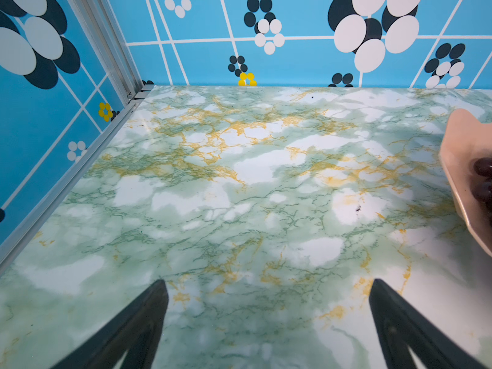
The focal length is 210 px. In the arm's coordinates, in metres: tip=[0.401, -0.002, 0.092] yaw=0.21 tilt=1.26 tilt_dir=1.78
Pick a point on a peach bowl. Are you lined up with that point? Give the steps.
Peach bowl: pixel (473, 140)
Spot straight below the gripper: (266, 329)
Error right in the picture ≈ 0.221 m
Error up in the picture ≈ 0.144 m
Picture right, in the arm's axes = (cos(yaw), sin(yaw)) = (cos(0.21), sin(0.21)) = (0.978, 0.208)
Picture up, in the arm's axes = (-sin(yaw), cos(yaw)) = (-0.208, 0.978)
Move = error right * picture right + error up * picture up = 0.221 * (0.978, 0.208) + 0.144 * (-0.208, 0.978) = (0.186, 0.187) m
Target = tip + move = (0.401, -0.002) + (0.186, 0.187) = (0.587, 0.185) m
Distance to move = sqrt(0.186^2 + 0.187^2) = 0.264 m
Lined up (within 0.02 m)? 0.264 >= 0.02, so no
